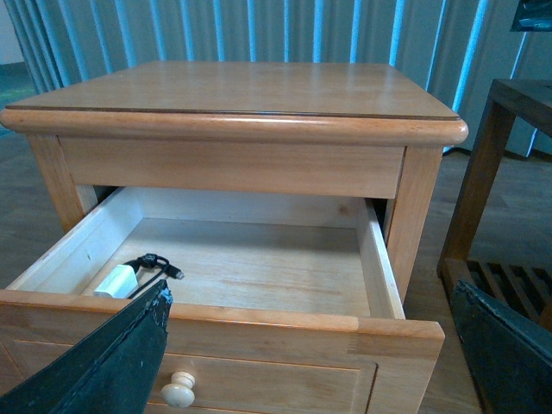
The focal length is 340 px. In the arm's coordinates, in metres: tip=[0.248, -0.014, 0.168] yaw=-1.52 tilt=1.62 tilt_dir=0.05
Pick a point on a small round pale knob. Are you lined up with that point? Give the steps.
Small round pale knob: at (177, 392)
Going straight down, the gripper lands: below the picture
Gap right in the picture ≈ -0.085 m
Gap up in the picture ≈ 0.082 m
Picture right, in the arm's axes = (cos(yaw), sin(yaw)) = (cos(-1.52), sin(-1.52)) = (0.051, -0.999)
Picture up, in the arm's axes = (-sin(yaw), cos(yaw)) = (0.999, 0.051)
Move = gap right · picture right + gap up · picture up = -0.085 · (0.051, -0.999) + 0.082 · (0.999, 0.051) = (0.078, 0.089) m
New position = tip + move = (0.248, -0.014) + (0.078, 0.089) = (0.326, 0.075) m
Length of the move = √(0.078² + 0.089²) = 0.118 m
Lined up (within 0.02 m)? 0.118 ≥ 0.02, so no
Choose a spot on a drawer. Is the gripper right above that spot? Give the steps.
Drawer: at (288, 323)
Going straight down, the gripper lands: below the picture
Gap right in the picture ≈ -0.002 m
Gap up in the picture ≈ 0.091 m
Picture right, in the arm's axes = (cos(yaw), sin(yaw)) = (cos(-1.52), sin(-1.52)) = (0.051, -0.999)
Picture up, in the arm's axes = (-sin(yaw), cos(yaw)) = (0.999, 0.051)
Move = gap right · picture right + gap up · picture up = -0.002 · (0.051, -0.999) + 0.091 · (0.999, 0.051) = (0.091, 0.007) m
New position = tip + move = (0.248, -0.014) + (0.091, 0.007) = (0.339, -0.007) m
Length of the move = √(0.091² + 0.007²) = 0.091 m
Lined up (within 0.02 m)? 0.091 ≥ 0.02, so no
